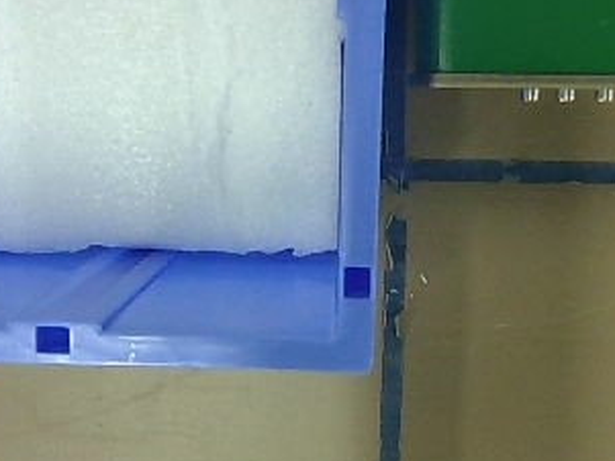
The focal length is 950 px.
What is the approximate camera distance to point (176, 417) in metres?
0.449

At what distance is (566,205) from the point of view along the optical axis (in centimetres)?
42.7

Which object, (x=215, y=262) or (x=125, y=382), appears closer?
(x=215, y=262)

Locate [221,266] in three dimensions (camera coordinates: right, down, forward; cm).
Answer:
(-3.5, 1.5, 39.4)

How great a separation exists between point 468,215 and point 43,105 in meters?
0.189

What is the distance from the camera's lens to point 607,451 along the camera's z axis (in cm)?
44.4

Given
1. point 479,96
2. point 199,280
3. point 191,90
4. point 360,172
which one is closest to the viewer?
point 360,172

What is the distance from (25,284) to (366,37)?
0.162 metres

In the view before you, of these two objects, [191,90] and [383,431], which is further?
[383,431]

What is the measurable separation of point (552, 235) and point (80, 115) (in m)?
0.213

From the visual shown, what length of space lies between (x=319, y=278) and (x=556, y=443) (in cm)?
15.6

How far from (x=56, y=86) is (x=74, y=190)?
43mm

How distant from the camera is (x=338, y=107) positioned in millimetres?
394

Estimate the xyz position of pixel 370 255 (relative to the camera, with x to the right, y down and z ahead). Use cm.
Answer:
(2.0, 0.8, 29.8)

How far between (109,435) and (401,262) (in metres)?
0.161

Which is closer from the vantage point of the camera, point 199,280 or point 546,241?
point 199,280

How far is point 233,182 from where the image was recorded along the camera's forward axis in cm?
40.0

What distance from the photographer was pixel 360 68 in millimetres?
294

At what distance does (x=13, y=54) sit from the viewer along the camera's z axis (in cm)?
39.5

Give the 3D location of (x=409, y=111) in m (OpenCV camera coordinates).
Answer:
(0.046, -0.053, 0.423)

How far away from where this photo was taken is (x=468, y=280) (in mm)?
434

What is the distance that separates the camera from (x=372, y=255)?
11.71 inches

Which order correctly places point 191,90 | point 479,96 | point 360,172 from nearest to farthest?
1. point 360,172
2. point 191,90
3. point 479,96
